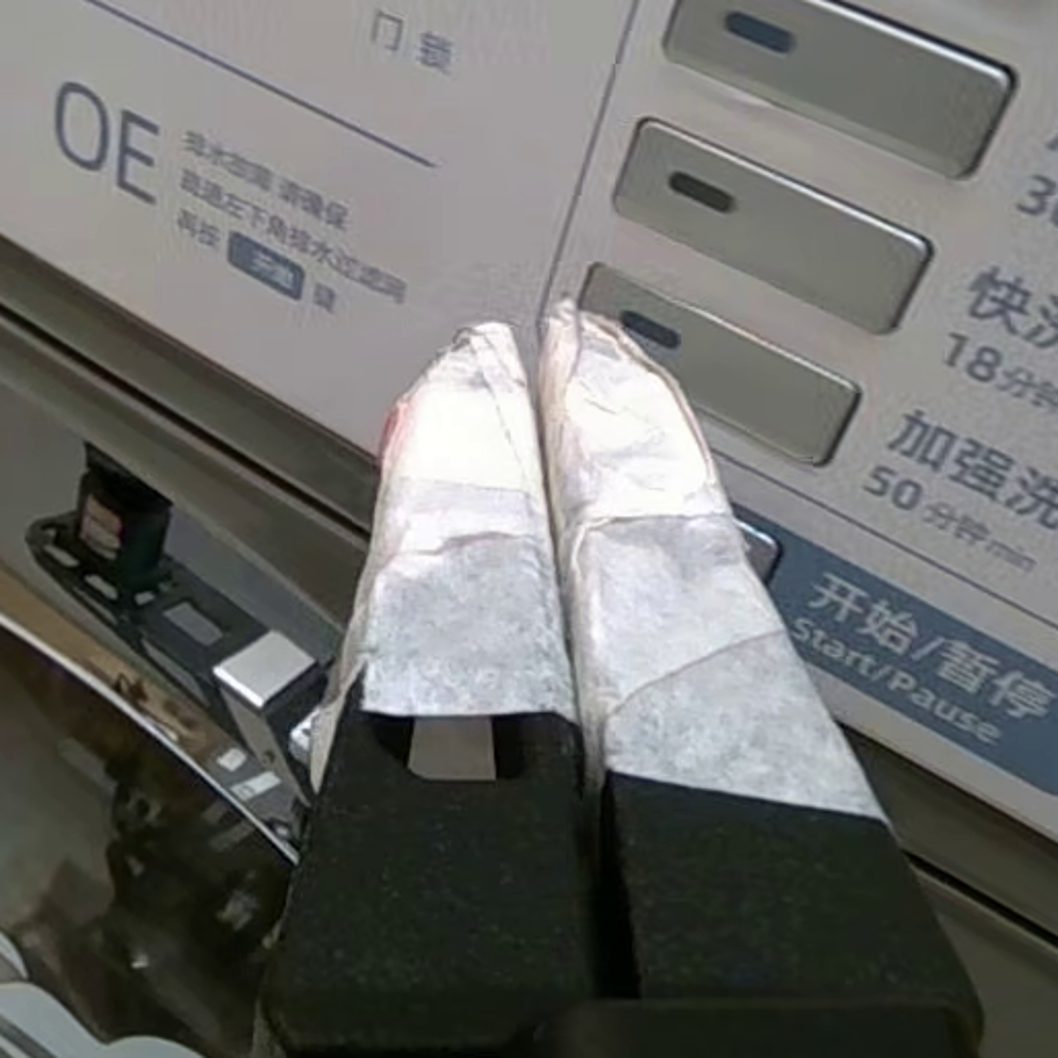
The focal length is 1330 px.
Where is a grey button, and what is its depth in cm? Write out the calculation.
Pixel: (842, 66)
Endpoints: (678, 2), (992, 128)
Size in the image = √((992 - 678)² + (128 - 2)²) = 338 px
True size ≈ 2.9 cm
Depth = focal length · true size / size in the image = 1330 · 2.9 / 338 = 11.4 cm
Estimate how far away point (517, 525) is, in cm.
10.2
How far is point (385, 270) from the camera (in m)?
0.150
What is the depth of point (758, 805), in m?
0.079
